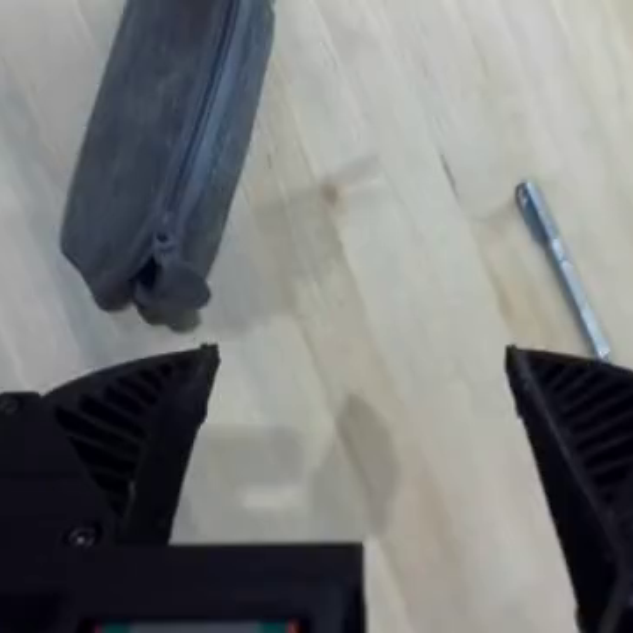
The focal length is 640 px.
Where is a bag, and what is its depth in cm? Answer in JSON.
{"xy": [166, 143], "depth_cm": 28.0}
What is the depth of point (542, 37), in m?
0.470
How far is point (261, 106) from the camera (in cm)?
38.9
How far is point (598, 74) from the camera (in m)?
0.486
